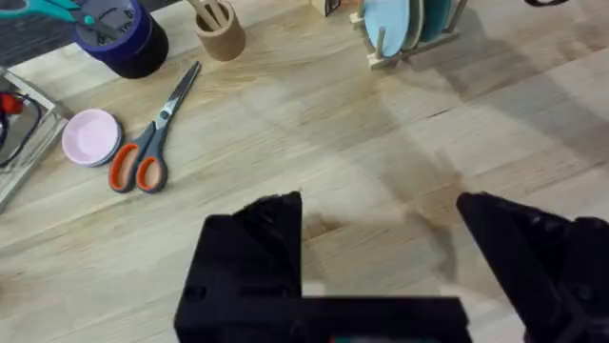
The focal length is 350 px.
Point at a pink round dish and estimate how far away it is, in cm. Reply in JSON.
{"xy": [92, 136], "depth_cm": 47.9}
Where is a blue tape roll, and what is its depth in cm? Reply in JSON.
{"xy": [118, 28], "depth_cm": 44.5}
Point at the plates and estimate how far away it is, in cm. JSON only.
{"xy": [392, 23], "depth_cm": 40.7}
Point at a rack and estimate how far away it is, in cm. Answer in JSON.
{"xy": [383, 61], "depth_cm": 46.3}
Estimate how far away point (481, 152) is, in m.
0.434
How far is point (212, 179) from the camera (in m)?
0.460
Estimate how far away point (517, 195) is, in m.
0.418
